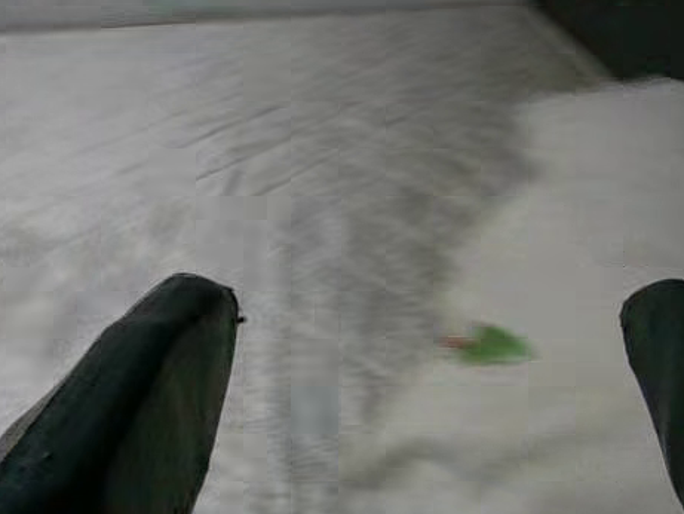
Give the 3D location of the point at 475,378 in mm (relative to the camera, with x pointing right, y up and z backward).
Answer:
(86, -78, -383)

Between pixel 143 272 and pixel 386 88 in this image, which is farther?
pixel 386 88

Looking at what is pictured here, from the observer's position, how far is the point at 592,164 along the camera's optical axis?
1.666 feet

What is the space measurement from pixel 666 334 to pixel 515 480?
28.6 cm

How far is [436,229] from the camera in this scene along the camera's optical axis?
2.359 ft

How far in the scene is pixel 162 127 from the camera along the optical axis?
97.6 cm

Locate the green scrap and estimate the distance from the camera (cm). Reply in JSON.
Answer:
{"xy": [493, 345], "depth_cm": 39.6}

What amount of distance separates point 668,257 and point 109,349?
40.8 centimetres

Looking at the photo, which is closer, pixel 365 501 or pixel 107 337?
pixel 107 337

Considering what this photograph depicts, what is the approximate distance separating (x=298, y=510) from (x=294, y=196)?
1.430 ft

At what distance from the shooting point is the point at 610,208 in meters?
0.451

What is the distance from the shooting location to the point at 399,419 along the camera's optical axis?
0.392 meters

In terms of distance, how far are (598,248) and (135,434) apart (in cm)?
41.2

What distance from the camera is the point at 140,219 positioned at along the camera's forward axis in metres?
0.774

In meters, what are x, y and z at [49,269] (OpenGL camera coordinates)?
(-0.328, -0.014, -0.704)

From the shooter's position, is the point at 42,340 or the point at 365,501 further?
the point at 42,340

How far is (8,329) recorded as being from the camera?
0.631 m

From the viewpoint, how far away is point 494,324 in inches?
16.15
